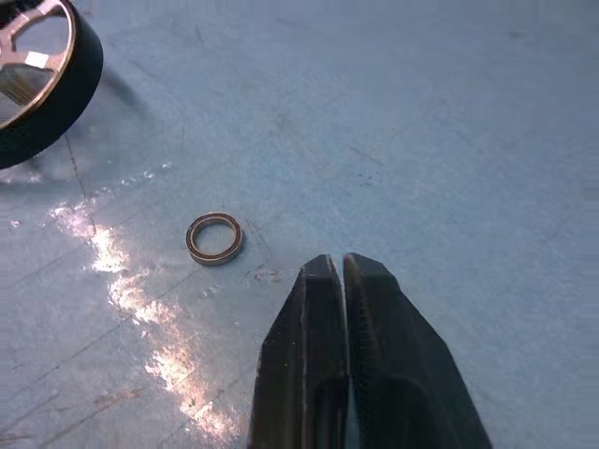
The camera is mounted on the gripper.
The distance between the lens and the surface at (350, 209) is 13.7 cm.
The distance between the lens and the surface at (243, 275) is 12.4 cm.
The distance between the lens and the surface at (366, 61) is 18.2 cm.
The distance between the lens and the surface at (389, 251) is 12.5 cm.
